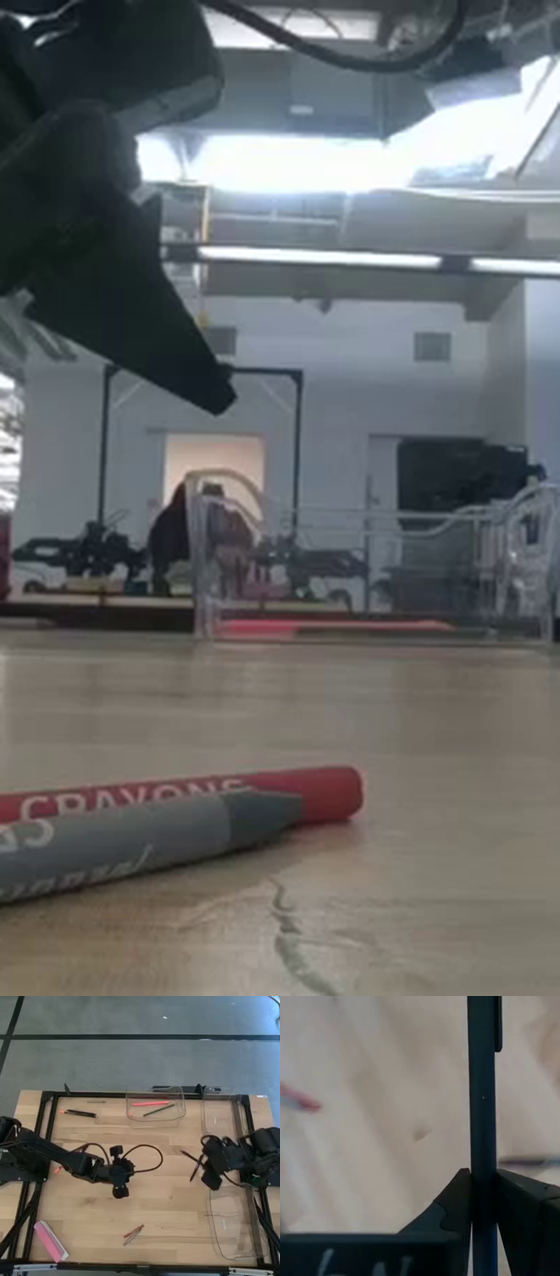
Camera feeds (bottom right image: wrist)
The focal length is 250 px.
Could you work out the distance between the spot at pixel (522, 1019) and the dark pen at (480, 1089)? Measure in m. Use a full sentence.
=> From the spot at pixel (522, 1019) to the dark pen at (480, 1089) it is 0.278 metres.
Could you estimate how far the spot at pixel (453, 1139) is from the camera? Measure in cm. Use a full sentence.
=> In this image, the depth of the spot at pixel (453, 1139) is roughly 32.7 centimetres.
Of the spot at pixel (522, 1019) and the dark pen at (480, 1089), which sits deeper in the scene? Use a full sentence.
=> Seen from the camera, of the spot at pixel (522, 1019) and the dark pen at (480, 1089) the further one is the spot at pixel (522, 1019).
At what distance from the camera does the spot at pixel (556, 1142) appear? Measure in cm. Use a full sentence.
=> Looking through the camera, the spot at pixel (556, 1142) is about 28.7 centimetres away.
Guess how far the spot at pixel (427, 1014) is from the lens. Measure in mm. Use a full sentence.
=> From where the picture was taken, the spot at pixel (427, 1014) is about 350 millimetres away.
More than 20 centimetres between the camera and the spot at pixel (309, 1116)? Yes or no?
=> yes
